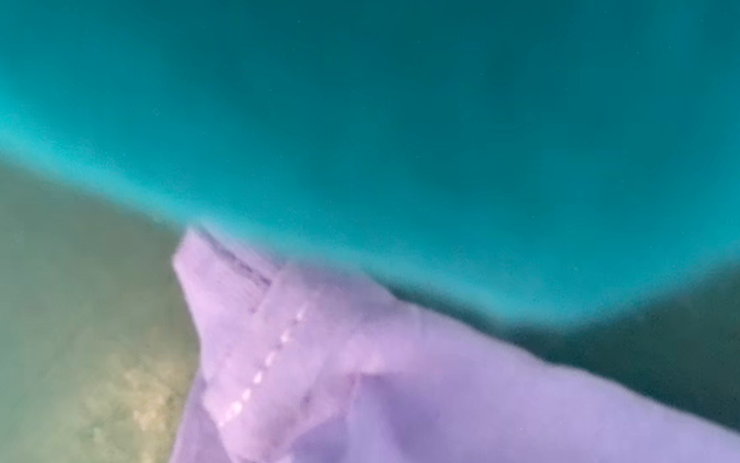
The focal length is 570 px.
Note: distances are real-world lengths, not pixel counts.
Measured point to point, the spot at column 442, row 402 and the spot at column 566, row 405 are 0.7 inches apart.
The depth at the spot at column 442, row 402 is 3.4 inches.
In camera coordinates, the spot at column 629, row 297 has a depth of 3.4 inches.
The spot at column 126, row 460 is at a depth of 3.9 inches.
The spot at column 566, row 405 has a depth from the camera of 3.3 inches.
Measured in 3D, the distance from the spot at column 126, row 460 to the spot at column 3, row 411 is 1.0 inches.
